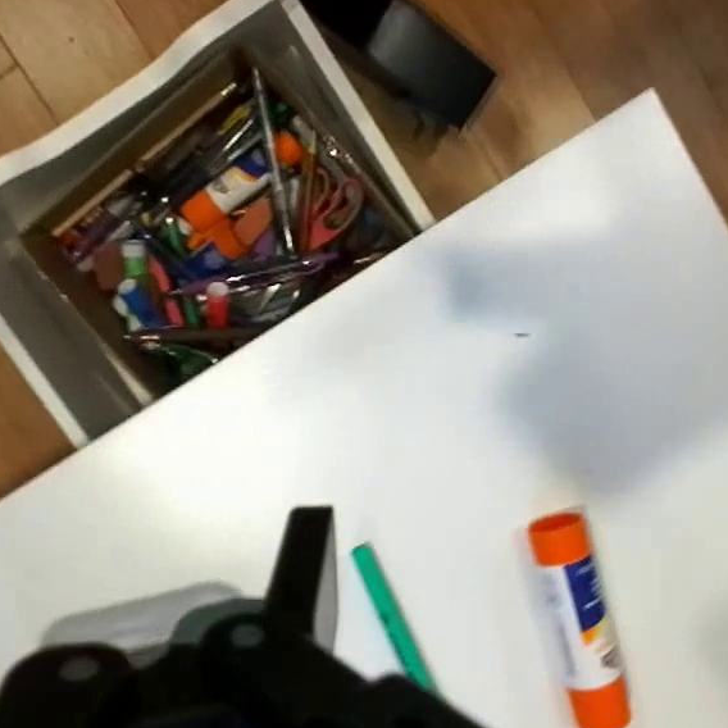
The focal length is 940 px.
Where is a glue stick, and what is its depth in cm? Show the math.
Pixel: (578, 620)
Edge pixels: (550, 632), (610, 617)
Size in pixels = √((610 - 550)² + (632 - 617)²) = 62 px
Physical size ≈ 2.9 cm
Distance from the camera = focal length · physical size / size in pixels = 940 · 2.9 / 62 = 44.0 cm
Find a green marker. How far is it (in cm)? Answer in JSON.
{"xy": [391, 617], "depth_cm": 44.9}
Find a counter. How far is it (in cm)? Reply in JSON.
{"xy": [330, 424], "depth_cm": 44.5}
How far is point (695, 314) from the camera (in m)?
0.438
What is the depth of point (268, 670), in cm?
11.0
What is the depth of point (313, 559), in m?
0.138
